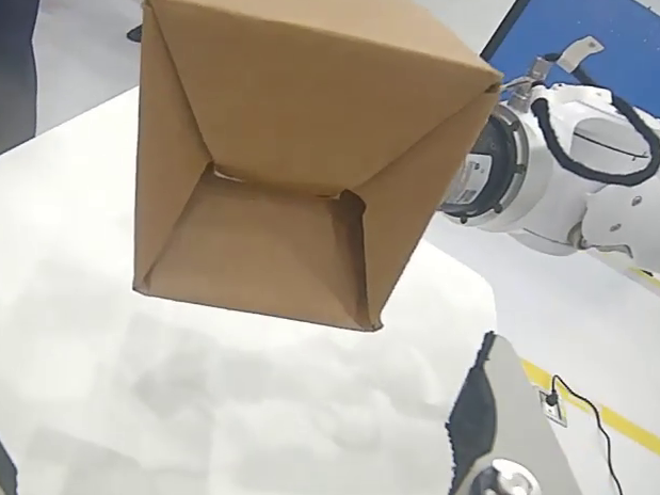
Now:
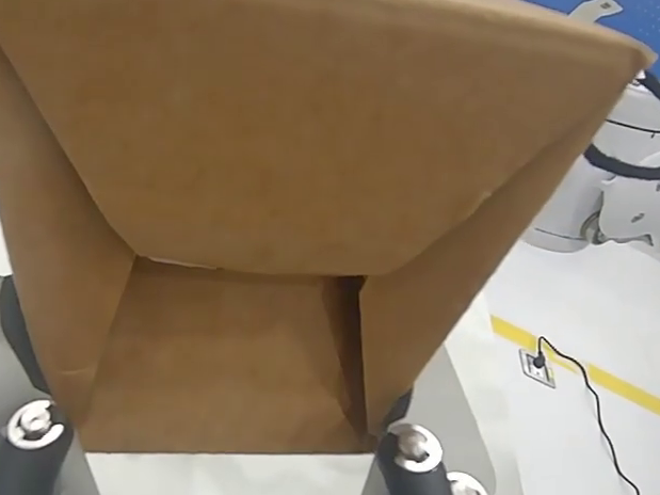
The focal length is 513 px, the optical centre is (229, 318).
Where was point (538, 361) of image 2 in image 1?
[551, 398]
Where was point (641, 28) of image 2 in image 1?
out of view
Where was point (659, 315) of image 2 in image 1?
out of view
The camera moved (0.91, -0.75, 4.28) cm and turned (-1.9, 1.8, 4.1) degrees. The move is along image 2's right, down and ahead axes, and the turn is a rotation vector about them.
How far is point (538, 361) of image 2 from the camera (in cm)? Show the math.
Same point in image 1: (551, 398)
Lens distortion: too large to triangulate
Depth ≈ 170.7 cm
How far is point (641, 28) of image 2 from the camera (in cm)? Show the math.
Same point in image 1: out of view, so can't triangulate
Depth ≈ 227.3 cm
